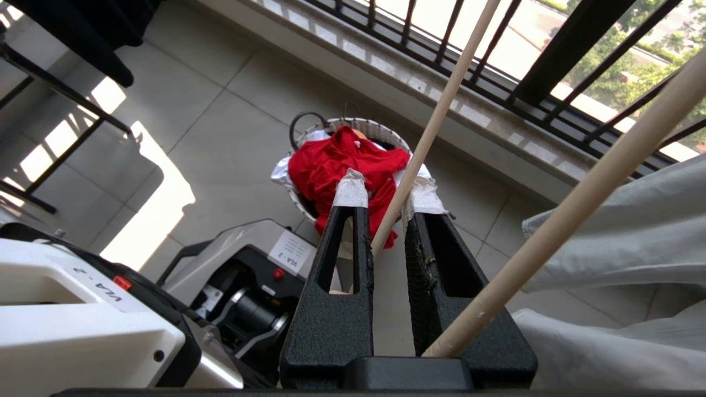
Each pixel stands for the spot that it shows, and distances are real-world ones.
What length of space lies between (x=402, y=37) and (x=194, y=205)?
940 millimetres

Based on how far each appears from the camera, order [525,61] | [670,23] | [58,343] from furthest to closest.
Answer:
[525,61] → [670,23] → [58,343]

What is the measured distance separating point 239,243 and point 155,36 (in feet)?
3.546

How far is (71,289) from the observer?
14.16 inches

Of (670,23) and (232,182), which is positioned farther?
(232,182)

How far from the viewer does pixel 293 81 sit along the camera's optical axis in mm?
1445

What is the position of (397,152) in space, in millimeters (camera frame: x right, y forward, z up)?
(117, 968, 129)

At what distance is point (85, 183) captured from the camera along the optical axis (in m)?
1.374

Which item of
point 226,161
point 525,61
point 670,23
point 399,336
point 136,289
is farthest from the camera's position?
point 226,161

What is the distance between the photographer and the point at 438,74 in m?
1.140

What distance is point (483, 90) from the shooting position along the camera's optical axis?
108.5 cm

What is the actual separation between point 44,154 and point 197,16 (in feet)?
2.731

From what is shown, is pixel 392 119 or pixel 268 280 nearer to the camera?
pixel 268 280

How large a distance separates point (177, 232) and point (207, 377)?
3.552 ft

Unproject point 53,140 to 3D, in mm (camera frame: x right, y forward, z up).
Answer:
(-1204, 1423, 237)

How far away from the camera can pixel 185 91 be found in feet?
4.754

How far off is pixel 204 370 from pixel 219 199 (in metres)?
1.057

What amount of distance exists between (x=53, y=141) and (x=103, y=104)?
9.54 inches

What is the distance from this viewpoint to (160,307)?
409mm

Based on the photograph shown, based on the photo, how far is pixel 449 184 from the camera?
1.328 m

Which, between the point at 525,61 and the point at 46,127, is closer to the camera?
the point at 525,61

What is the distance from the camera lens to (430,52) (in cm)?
111.1

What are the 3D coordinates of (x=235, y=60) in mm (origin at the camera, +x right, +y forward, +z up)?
(-491, 1475, 577)
